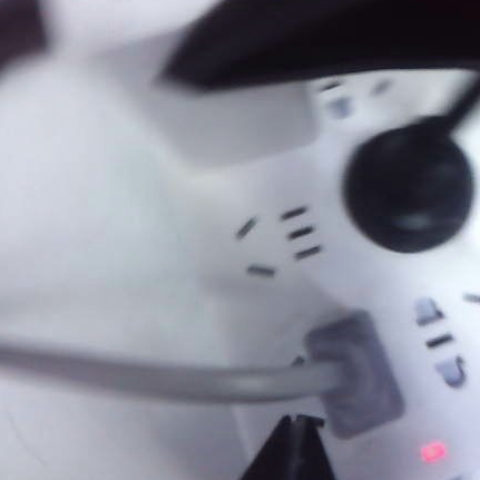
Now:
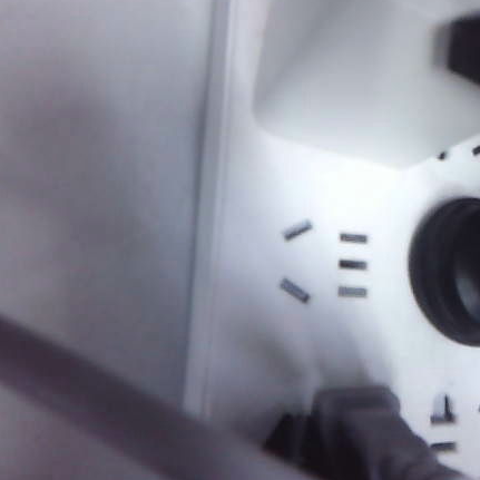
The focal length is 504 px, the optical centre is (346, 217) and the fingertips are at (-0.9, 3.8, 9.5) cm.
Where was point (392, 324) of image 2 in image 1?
[352, 262]
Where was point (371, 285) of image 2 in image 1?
[322, 241]
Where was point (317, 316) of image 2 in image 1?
[286, 281]
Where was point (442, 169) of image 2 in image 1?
[349, 124]
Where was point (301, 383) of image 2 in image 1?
[290, 332]
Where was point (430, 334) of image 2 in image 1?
[389, 257]
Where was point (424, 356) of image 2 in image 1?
[391, 275]
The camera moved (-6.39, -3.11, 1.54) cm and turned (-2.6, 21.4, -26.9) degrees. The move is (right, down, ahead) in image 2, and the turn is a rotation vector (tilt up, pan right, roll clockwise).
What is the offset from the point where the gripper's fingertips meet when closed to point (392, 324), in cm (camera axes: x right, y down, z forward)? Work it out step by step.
In image 1: (352, 262)
Lens distortion: small
Corrected for the turn = (352, 262) rotated by (2.6, -21.4, 26.9) degrees = (145, 194)
Disparity in x = 145 - 392 = -247 px
Pixels from centre = 145 - 346 = -201 px
Depth = (focal length × move right - pixels from centre × move ahead) / disparity = (504 × (-6.39) - (-201) × 1.54) / (-247) = (-3220.56 - (-309.54)) / (-247) = -2911.02 / (-247) = 11.8 cm
Right of the camera = (x - centre x) × depth / focal length = (392 - 346) × 11.8 / 504 = 1.1 cm
Down from the camera = (y - centre y) × depth / focal length = (324 - 217) × 11.8 / 504 = 2.5 cm
Offset = (right, down, depth) - fingertips = (1.1, 2.5, 11.8) - (-0.9, 3.8, 9.5) = (2.0, -1.3, 2.3) cm
If I closed now, would that point be between the fingertips? no
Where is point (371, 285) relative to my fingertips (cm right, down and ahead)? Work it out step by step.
In image 1: (322, 241)
Lens distortion: small
Corrected for the turn = (322, 241) rotated by (2.6, -21.4, 26.9) degrees = (124, 158)
Disparity in x = 124 - 371 = -247 px
Pixels from centre = 124 - 346 = -222 px
Depth = (focal length × move right - pixels from centre × move ahead) / disparity = (504 × (-6.39) - (-222) × 1.54) / (-247) = (-3220.56 - (-341.88)) / (-247) = -2878.68 / (-247) = 11.7 cm
Right of the camera = (x - centre x) × depth / focal length = (371 - 346) × 11.7 / 504 = 0.6 cm
Down from the camera = (y - centre y) × depth / focal length = (285 - 217) × 11.7 / 504 = 1.6 cm
Offset = (right, down, depth) - fingertips = (0.6, 1.6, 11.7) - (-0.9, 3.8, 9.5) = (1.5, -2.2, 2.2) cm
If I closed now, would that point be between the fingertips? no
